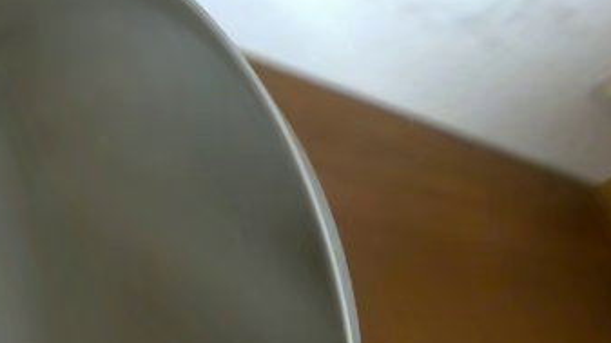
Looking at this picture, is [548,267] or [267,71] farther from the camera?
[548,267]

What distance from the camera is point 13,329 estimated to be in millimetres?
146

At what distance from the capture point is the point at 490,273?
1.821 ft

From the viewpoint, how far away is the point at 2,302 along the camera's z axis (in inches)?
5.81

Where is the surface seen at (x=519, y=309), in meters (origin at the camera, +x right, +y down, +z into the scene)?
(0.206, 0.132, 0.550)

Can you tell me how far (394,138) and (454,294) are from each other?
6.39 inches

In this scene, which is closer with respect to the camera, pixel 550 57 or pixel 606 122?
pixel 550 57

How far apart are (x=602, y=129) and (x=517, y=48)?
0.20 metres

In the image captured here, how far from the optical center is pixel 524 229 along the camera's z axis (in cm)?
62.8

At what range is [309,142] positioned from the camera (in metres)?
0.51

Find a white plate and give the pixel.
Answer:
[48,245]

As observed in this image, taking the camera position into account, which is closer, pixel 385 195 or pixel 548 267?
pixel 385 195

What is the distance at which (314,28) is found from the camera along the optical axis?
0.52 meters

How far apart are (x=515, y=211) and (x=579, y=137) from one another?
0.444 feet

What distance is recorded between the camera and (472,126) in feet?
2.13

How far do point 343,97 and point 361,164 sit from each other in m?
0.08

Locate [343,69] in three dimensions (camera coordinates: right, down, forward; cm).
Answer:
(3.8, -9.8, 56.5)

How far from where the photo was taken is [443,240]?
1.775ft
